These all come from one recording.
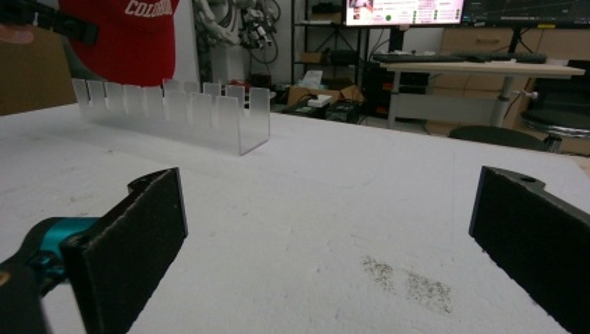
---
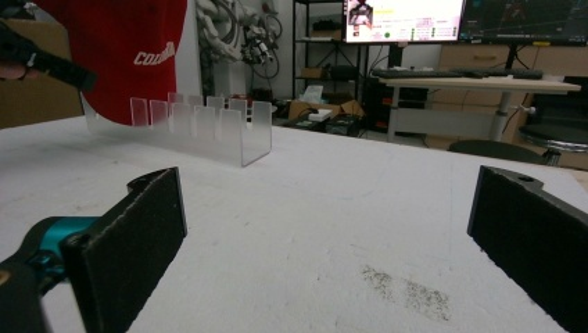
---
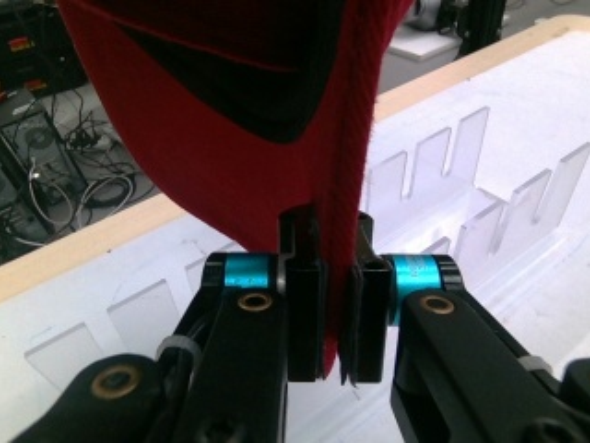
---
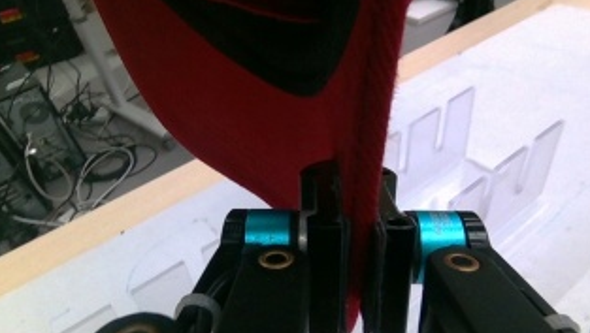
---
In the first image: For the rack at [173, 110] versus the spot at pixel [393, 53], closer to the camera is the rack at [173, 110].
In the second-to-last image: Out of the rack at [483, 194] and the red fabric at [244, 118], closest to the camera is the red fabric.
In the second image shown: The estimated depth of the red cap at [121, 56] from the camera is 38.8 centimetres.
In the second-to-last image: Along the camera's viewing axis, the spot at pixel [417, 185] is 27.0 centimetres out.
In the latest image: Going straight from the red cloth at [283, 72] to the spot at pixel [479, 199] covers 16.4 centimetres.
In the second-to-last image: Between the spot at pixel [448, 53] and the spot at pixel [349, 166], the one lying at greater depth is the spot at pixel [448, 53].
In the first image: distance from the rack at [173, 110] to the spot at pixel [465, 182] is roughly 33.4 centimetres
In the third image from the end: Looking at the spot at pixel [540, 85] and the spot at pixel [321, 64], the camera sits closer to the spot at pixel [540, 85].
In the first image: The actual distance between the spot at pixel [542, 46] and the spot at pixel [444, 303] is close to 269.7 centimetres.
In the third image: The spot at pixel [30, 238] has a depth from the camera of 130.4 centimetres.
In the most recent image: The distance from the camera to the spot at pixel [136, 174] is 148.5 centimetres.
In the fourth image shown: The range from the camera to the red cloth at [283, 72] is 11.5 centimetres.
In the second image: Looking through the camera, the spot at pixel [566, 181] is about 33.2 centimetres away.
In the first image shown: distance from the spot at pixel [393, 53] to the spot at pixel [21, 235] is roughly 173.8 centimetres
